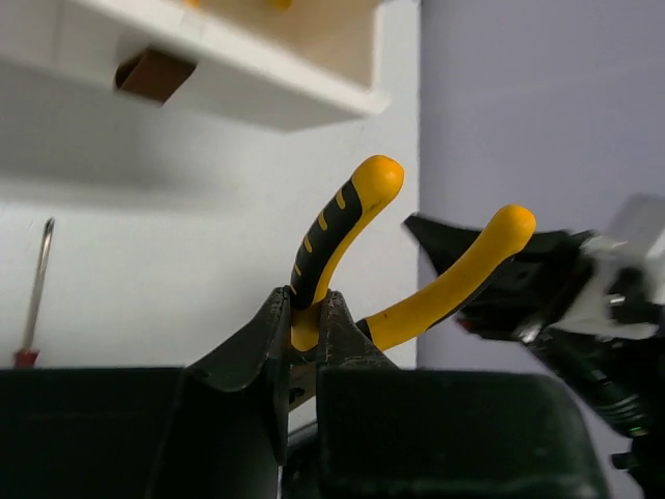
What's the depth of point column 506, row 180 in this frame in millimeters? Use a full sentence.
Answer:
The camera is separated from point column 506, row 180 by 685 millimeters.
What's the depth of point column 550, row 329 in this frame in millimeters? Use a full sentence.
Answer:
The camera is separated from point column 550, row 329 by 257 millimeters.
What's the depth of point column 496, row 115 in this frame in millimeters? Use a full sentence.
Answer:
The camera is separated from point column 496, row 115 by 691 millimeters.
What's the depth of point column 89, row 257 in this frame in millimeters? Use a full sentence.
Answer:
The camera is separated from point column 89, row 257 by 336 millimeters.
